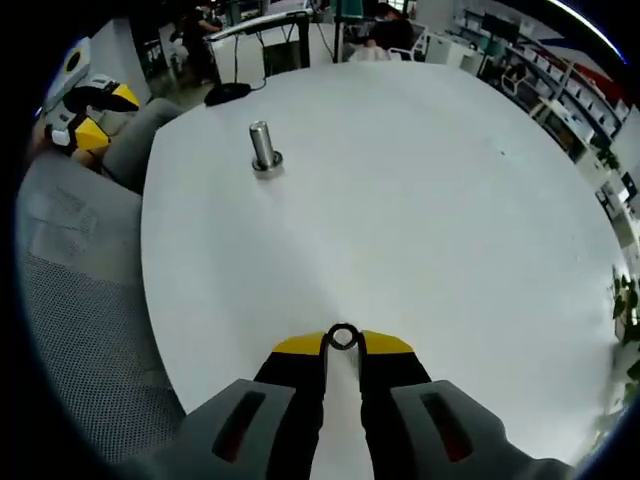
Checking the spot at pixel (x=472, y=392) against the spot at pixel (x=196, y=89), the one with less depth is the spot at pixel (x=472, y=392).
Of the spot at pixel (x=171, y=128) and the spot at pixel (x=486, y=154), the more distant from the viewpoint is the spot at pixel (x=171, y=128).
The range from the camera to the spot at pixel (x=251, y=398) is 48 mm.
